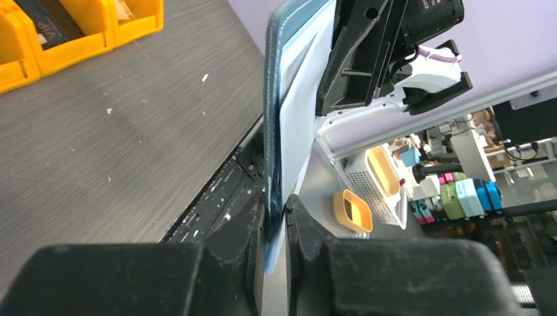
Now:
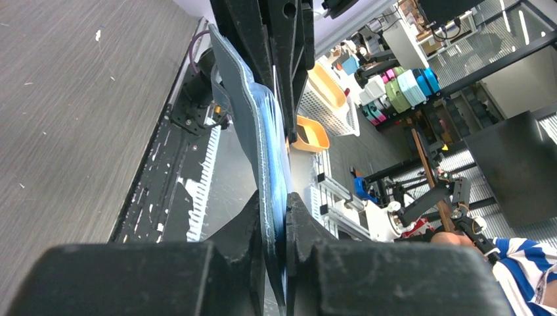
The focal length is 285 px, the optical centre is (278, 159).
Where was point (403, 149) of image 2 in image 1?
hidden
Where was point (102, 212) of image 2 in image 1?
[156, 222]
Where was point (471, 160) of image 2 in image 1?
[530, 299]
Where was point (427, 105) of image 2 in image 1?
[484, 220]
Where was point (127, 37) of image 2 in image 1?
[225, 84]
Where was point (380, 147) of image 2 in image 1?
hidden
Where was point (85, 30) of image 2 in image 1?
[197, 72]
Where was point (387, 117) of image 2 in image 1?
[436, 220]
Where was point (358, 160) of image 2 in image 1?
hidden
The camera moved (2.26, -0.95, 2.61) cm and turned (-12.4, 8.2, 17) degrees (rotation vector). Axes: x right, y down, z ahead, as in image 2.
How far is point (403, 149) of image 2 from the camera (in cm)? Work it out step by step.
Match in image 1: hidden, so can't triangulate
Depth by eye ≈ 598.1 cm
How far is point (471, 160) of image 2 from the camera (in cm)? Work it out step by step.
Match in image 1: (530, 299)
Lens distortion: small
With the camera's turn undone = (530, 299) rotated by (12.4, -8.2, -17) degrees = (472, 159)
Parallax in x = 472 - 471 = 1 px, too small to triangulate
Depth by eye ≈ 366.1 cm
